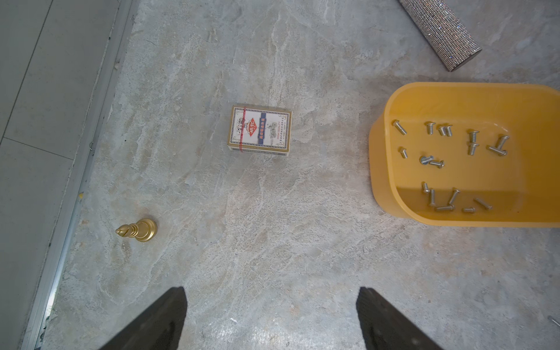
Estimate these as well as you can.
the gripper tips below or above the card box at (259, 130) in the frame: Below
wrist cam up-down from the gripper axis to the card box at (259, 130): Up by 0.026 meters
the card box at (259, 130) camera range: 0.275 meters
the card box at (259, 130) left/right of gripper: Left
